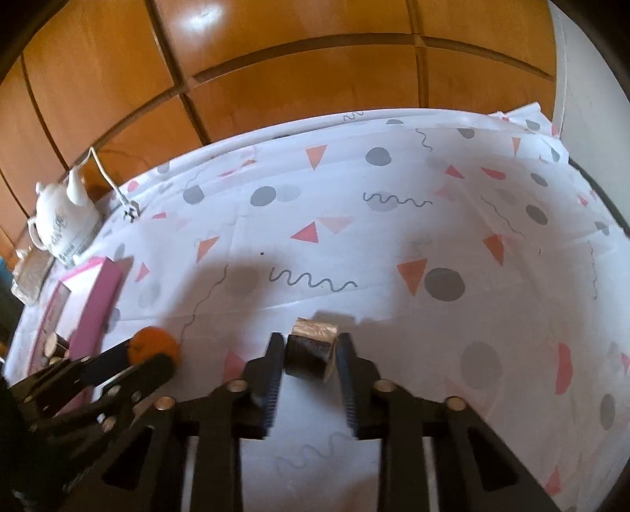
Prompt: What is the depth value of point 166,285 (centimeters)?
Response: 20.5

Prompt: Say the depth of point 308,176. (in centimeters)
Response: 26.2

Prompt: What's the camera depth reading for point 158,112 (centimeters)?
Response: 29.3

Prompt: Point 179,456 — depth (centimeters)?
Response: 5.0

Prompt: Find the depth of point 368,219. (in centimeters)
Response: 20.8

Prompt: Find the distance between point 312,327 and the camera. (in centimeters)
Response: 12.7

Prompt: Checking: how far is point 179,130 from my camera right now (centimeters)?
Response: 33.0

